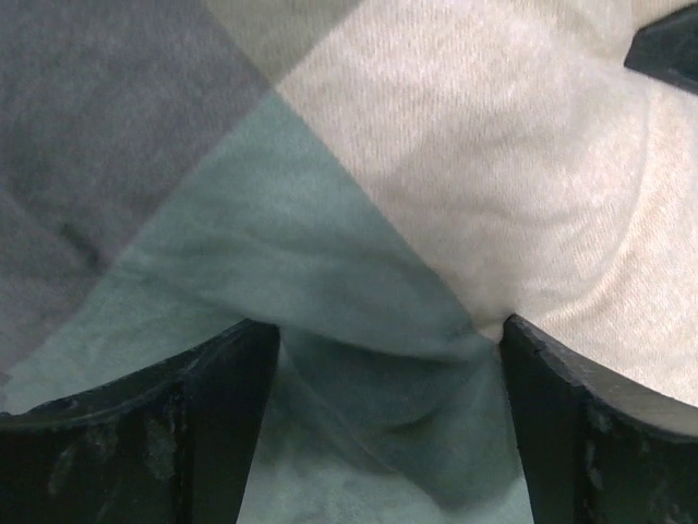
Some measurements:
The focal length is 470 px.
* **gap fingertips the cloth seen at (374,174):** 48 millimetres
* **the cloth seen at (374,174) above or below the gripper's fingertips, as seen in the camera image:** above
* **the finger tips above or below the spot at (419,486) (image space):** above
